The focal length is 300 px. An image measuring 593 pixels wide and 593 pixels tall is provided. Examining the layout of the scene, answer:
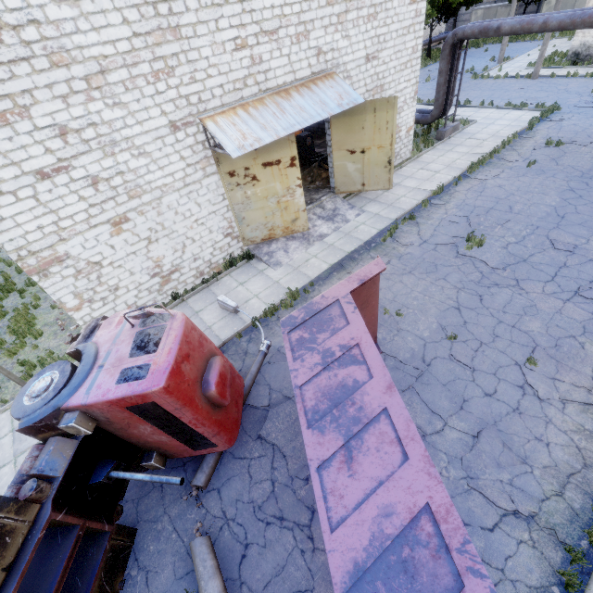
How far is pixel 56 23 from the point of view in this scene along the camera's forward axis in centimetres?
664

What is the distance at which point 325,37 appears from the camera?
10.9 m

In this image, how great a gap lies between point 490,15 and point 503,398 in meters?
59.1

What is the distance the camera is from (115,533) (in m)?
5.79

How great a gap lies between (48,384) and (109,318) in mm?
1657

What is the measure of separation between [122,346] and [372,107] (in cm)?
1251

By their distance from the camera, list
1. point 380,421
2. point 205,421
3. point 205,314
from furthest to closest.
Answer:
1. point 205,314
2. point 205,421
3. point 380,421

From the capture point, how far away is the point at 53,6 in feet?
21.3

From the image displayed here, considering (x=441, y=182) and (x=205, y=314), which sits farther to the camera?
(x=441, y=182)

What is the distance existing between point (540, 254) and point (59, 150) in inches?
583

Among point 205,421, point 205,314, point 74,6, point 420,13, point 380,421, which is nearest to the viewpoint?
point 380,421

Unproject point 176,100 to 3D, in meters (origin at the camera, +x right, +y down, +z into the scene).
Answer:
(-3.55, -5.79, 8.77)

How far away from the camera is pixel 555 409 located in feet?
21.7

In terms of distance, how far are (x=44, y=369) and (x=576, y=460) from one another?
36.4 feet

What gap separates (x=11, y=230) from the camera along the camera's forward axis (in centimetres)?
769

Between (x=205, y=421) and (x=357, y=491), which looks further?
(x=205, y=421)

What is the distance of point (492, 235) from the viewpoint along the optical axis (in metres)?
11.2

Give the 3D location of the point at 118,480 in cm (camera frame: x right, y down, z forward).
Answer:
(-363, 374, 604)

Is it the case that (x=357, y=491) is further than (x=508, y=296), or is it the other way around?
(x=508, y=296)

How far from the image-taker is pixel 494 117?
66.0 feet

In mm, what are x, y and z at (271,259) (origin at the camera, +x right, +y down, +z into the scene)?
(-1053, -1513, 12258)

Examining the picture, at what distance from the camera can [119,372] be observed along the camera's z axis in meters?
5.30

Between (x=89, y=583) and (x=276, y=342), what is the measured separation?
617 cm
